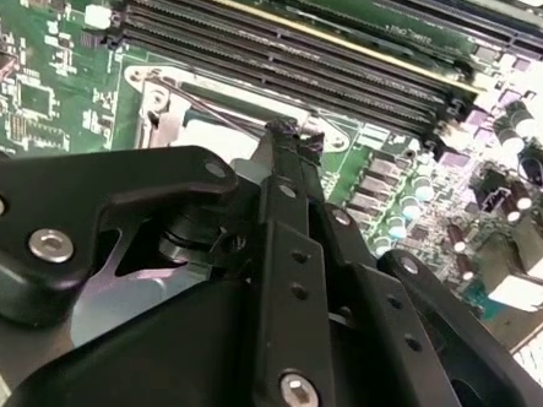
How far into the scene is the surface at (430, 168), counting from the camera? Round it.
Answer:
Seen from the camera, the surface at (430, 168) lies at a depth of 0.22 meters.
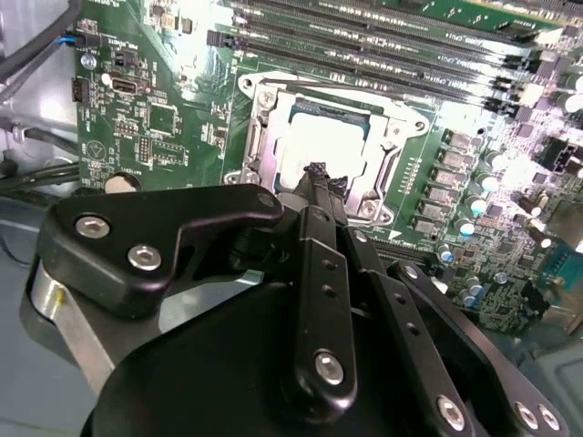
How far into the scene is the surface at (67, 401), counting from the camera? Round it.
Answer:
Seen from the camera, the surface at (67, 401) lies at a depth of 0.15 meters.
